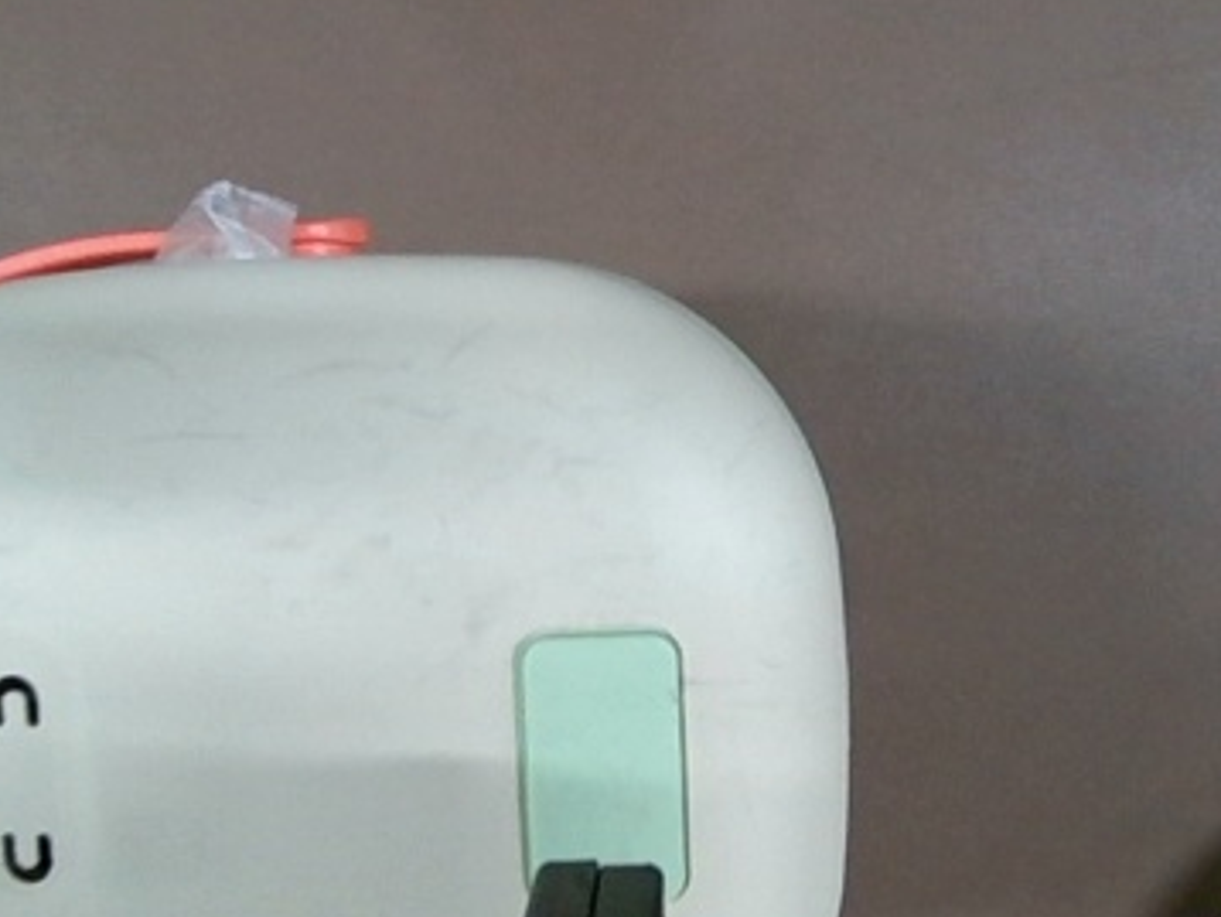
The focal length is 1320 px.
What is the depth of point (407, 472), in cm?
20.5
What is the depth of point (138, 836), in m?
0.210
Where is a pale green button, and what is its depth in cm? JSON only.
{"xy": [598, 690], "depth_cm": 20.6}
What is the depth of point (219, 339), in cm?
21.2
